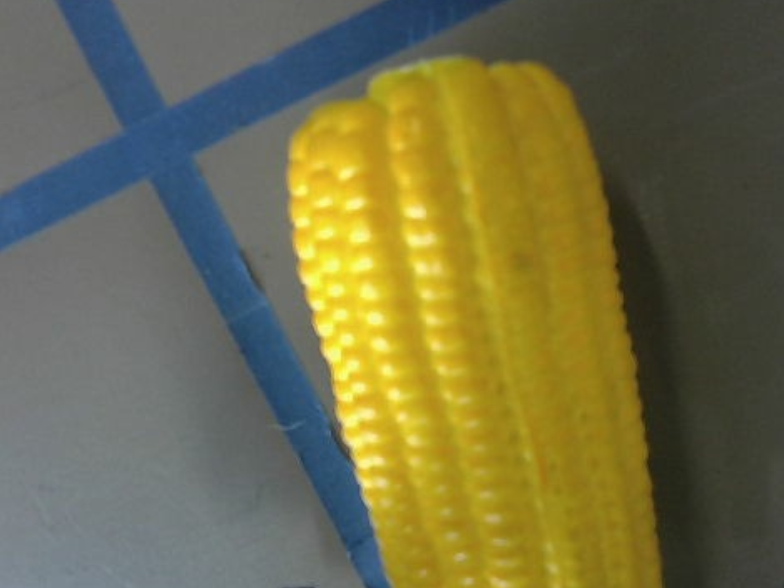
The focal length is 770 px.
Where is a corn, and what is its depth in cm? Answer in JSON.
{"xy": [455, 244], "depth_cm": 10.9}
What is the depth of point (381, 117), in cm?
11.1
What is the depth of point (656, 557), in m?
0.134
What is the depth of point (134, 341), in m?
0.158
